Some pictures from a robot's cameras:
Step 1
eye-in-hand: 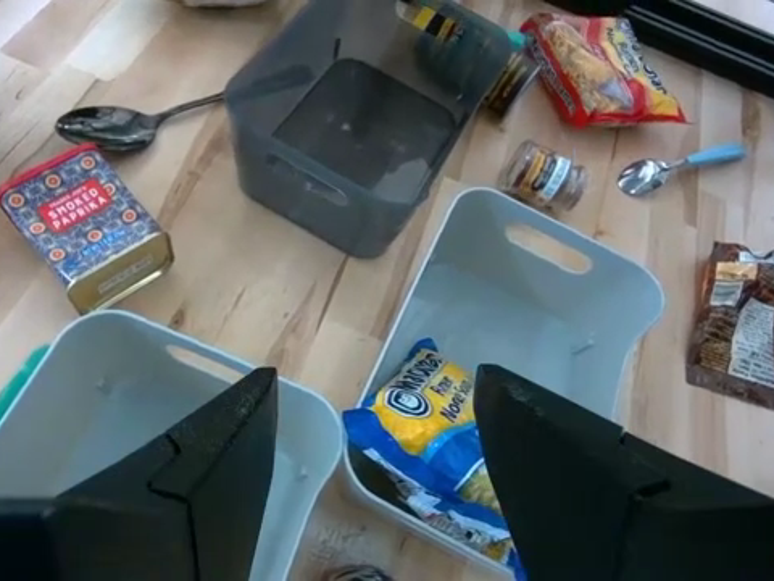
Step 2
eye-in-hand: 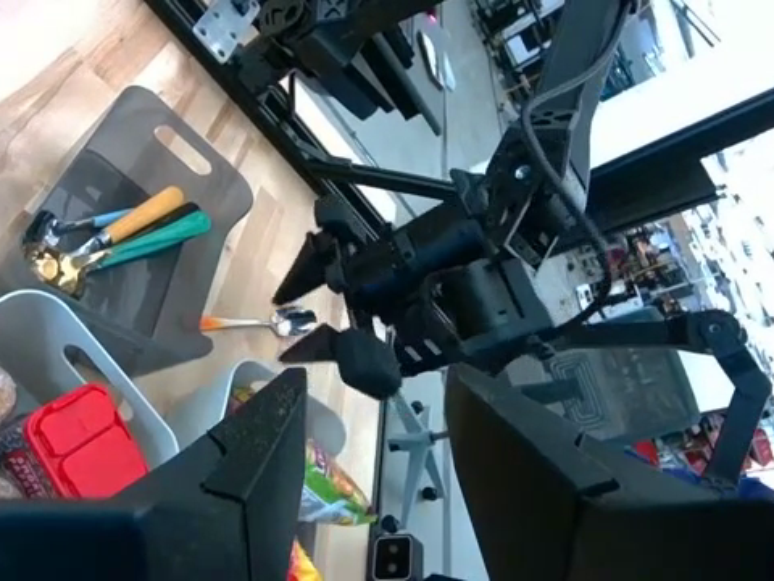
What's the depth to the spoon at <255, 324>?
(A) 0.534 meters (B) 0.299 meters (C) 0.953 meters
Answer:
A
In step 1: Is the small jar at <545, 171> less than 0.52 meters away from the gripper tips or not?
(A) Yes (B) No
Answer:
A
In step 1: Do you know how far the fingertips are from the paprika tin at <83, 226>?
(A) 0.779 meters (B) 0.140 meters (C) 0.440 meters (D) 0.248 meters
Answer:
D
